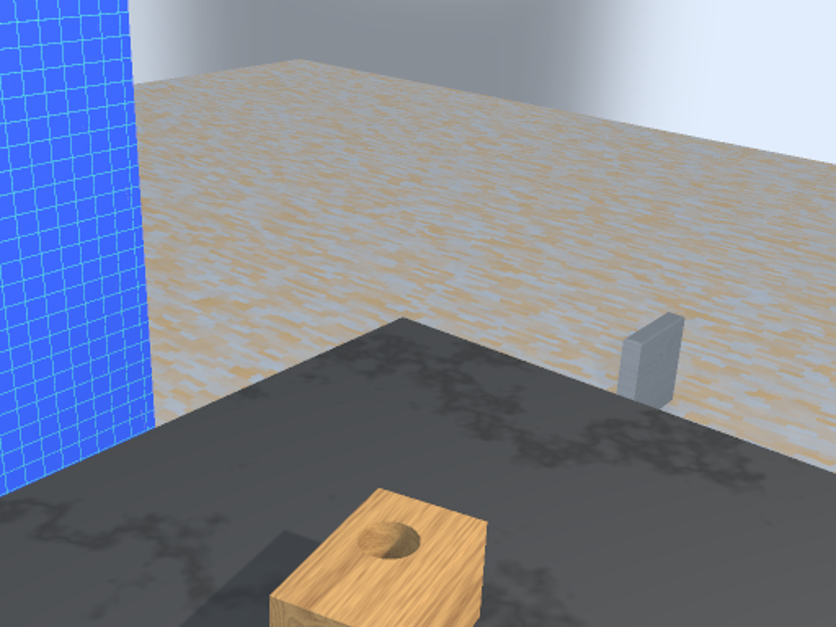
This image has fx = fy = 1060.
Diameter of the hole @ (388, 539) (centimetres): 2.5
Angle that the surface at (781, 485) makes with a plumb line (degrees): 90
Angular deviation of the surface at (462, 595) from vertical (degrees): 0
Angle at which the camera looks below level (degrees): 23
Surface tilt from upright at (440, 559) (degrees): 90
